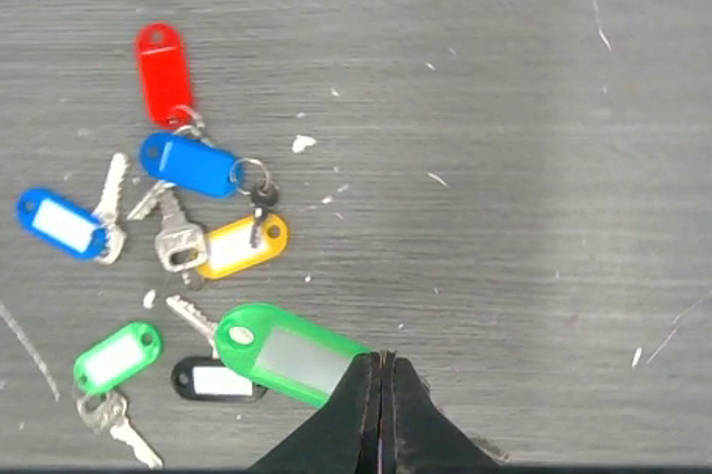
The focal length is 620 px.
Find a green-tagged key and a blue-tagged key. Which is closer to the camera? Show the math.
Green-tagged key: at (268, 344), depth ~ 14.5 cm
Blue-tagged key: at (177, 160), depth ~ 28.1 cm
Depths: 14.5 < 28.1
Closer to the camera: green-tagged key
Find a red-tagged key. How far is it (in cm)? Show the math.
Location: (160, 55)
Edge pixels: (154, 23), (175, 126)
Span in pixels = sqrt((175 - 154)**2 + (126 - 23)**2) = 105 px
True span ~ 4.8 cm
Distance from the camera = focal length * true span / span in pixels = 620 * 4.8 / 105 = 28.3 cm
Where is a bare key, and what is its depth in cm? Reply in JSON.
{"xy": [105, 413], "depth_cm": 30.5}
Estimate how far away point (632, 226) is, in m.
0.277
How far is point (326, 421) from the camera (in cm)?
9.9
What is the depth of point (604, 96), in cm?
27.2
